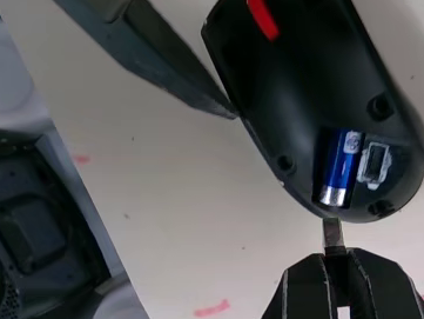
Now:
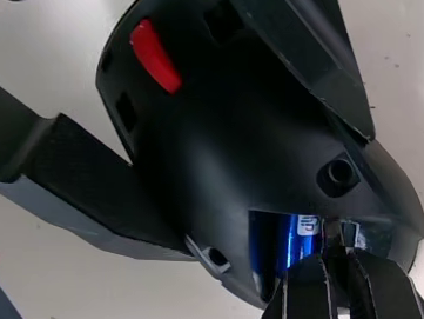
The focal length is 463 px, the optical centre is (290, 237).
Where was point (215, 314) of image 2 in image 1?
[266, 219]
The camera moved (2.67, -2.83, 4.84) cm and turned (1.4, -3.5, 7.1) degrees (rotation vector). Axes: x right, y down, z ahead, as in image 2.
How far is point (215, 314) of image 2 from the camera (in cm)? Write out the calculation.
Match in image 1: (266, 219)
Lens distortion: small
With the camera's turn undone = (266, 219) rotated by (-1.4, 3.5, -7.1) degrees = (293, 232)
Parallax in y = 232 − 314 = -82 px
Pixels from centre = 232 − 237 = -5 px
Depth = (focal length × move down − pixels from centre × move ahead) ÷ parallax = (463 × (-2.83) − (-5) × 4.84) ÷ (-82) = (-1310.29 − (-24.2)) ÷ (-82) = -1286.09 ÷ (-82) = 15.7 cm
